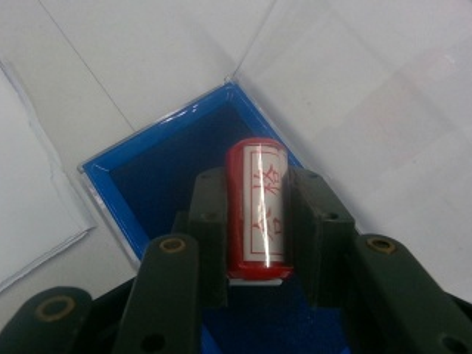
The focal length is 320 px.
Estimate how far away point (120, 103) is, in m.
0.167
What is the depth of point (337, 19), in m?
0.197
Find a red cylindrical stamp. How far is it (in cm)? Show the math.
Pixel: (257, 157)
Edges: (256, 139), (260, 279)
Size in the image = sqrt((260 - 256)^2 + (279 - 139)^2) = 140 px
Actual size ≈ 4.0 cm
Depth = focal length * actual size / size in the image = 320 * 4.0 / 140 = 9.1 cm
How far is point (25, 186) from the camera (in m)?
0.147
